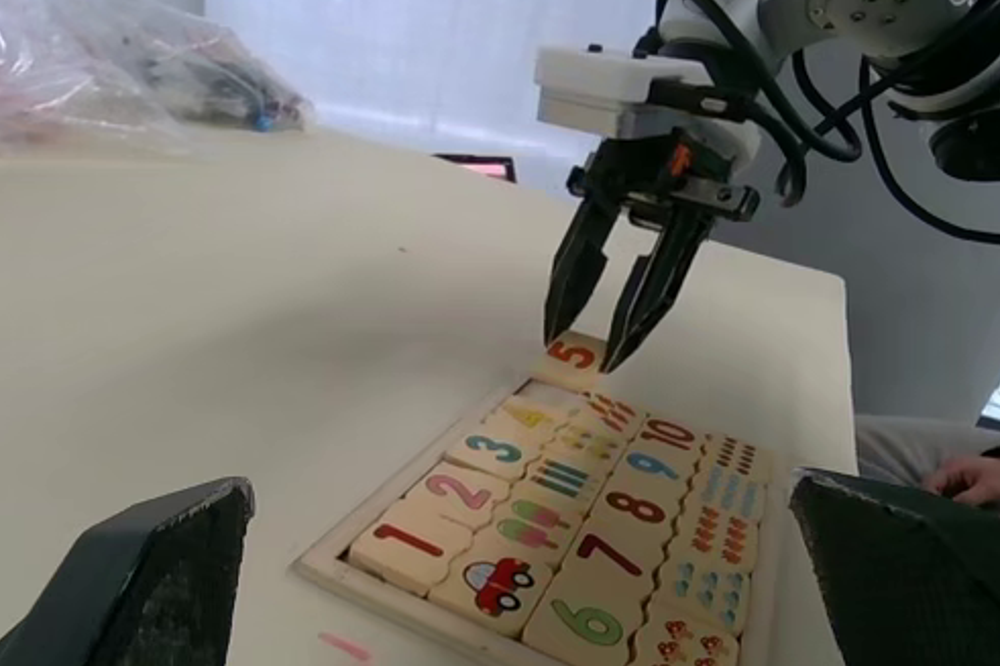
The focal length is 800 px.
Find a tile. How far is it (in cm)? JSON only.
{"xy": [410, 548], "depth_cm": 23.8}
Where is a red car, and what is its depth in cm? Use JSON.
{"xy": [495, 581], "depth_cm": 23.3}
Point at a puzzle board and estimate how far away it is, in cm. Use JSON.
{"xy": [585, 540], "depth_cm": 26.0}
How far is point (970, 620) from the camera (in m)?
0.069
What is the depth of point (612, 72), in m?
0.294
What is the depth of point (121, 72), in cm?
70.0
